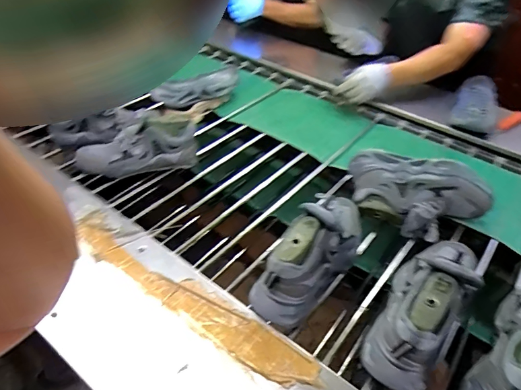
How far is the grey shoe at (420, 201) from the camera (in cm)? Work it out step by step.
Opposite edges: (353, 186), (492, 205)
Real span across the view ≈ 30.8 cm
Apparent span = sqrt((492 - 353)^2 + (205 - 186)^2) = 140 px
Focal length ≈ 380 px
Depth = focal length * real span / apparent span = 380 * 30.8 / 140 = 83.6 cm
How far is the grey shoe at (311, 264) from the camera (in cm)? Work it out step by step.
Opposite edges: (349, 199), (272, 324)
Real span across the view ≈ 26.5 cm
Apparent span = sqrt((349 - 272)^2 + (324 - 199)^2) = 147 px
Depth = focal length * real span / apparent span = 380 * 26.5 / 147 = 68.5 cm
